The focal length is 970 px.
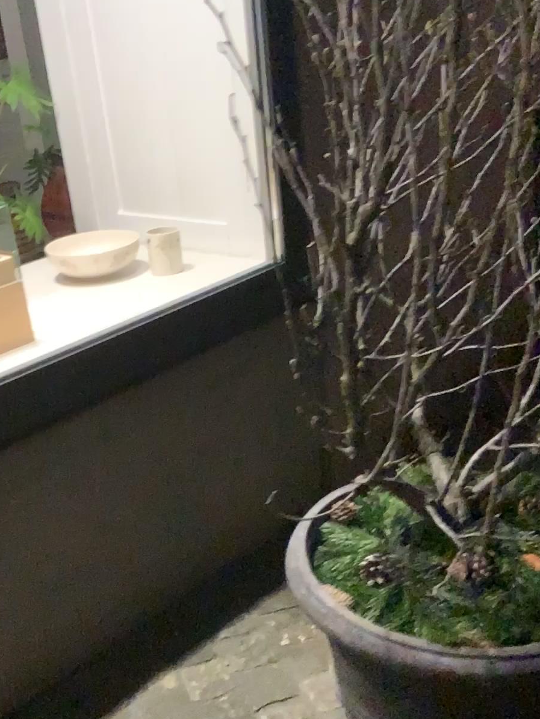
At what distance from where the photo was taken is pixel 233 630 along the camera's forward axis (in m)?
2.06

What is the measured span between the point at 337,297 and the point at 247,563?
2.95 ft

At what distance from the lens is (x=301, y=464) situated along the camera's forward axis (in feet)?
7.98

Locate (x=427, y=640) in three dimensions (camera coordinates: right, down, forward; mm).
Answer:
(235, 419, 1434)

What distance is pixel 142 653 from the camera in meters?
2.00

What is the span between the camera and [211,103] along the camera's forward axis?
237 centimetres

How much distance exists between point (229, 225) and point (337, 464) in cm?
65

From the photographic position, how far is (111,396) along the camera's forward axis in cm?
189

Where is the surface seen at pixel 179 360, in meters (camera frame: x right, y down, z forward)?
(-0.19, 0.00, 2.02)

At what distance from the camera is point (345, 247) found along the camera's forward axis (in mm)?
1703

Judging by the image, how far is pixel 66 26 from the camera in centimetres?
259

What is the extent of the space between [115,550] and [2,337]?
0.49 meters

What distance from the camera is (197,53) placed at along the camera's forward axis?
2.34 meters

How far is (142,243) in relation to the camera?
8.03 ft

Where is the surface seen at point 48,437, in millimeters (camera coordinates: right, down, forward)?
(-417, 146, 1790)

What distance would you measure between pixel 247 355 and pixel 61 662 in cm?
78
